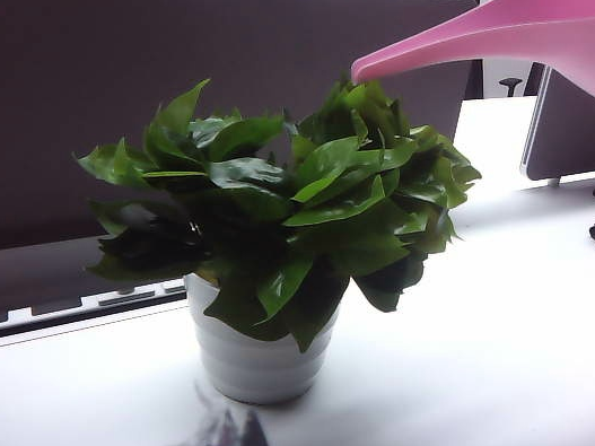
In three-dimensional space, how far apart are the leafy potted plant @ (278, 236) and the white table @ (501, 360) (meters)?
The 3D distance between the leafy potted plant @ (278, 236) and the white table @ (501, 360) comes to 0.353 m.
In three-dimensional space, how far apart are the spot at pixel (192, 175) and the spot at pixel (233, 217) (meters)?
The 3D distance between the spot at pixel (192, 175) and the spot at pixel (233, 217) comes to 0.036 m.
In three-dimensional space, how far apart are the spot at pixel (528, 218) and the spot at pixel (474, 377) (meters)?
The 3D distance between the spot at pixel (528, 218) and the spot at pixel (474, 377) comes to 0.472 m.
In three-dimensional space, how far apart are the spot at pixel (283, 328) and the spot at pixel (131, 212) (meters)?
The 3D distance between the spot at pixel (283, 328) and the spot at pixel (131, 212) comes to 0.130 m.
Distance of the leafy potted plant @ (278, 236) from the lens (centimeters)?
Along the camera's viewing axis, the leafy potted plant @ (278, 236) is 32.3 cm out.
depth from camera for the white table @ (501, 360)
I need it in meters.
The white table @ (501, 360) appears at a camera distance of 0.553 m.
